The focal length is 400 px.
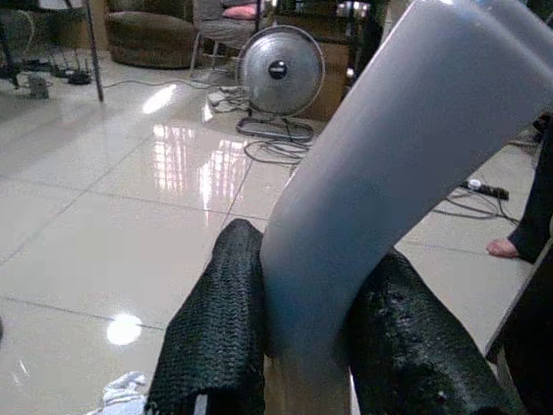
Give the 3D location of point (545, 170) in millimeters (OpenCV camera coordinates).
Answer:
(745, -102, 1129)

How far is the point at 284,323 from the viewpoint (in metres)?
0.077

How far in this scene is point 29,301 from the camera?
0.890 metres

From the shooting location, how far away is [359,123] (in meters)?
0.066

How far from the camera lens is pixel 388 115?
6.3cm

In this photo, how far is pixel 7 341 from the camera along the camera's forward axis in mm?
800

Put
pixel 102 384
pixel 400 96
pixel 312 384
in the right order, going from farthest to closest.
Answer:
1. pixel 102 384
2. pixel 312 384
3. pixel 400 96

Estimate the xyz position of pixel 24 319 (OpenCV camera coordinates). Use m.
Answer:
(-0.547, 0.241, 0.846)

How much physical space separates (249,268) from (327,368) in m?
0.026

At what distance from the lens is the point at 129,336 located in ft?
2.741

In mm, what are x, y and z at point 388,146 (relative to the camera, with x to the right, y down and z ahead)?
(18, -10, 64)

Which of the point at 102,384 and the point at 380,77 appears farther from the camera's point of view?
the point at 102,384

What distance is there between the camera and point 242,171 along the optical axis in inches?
61.09

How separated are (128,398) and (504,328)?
0.773m

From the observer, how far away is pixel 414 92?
0.062 meters

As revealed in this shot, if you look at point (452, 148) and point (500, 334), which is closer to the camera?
point (452, 148)

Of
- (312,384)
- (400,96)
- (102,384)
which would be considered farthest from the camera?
(102,384)

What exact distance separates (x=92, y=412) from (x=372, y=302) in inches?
30.78

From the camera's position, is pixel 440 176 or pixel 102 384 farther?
pixel 102 384

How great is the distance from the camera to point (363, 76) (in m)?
0.069

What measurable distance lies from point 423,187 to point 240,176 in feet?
4.812

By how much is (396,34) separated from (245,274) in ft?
0.159
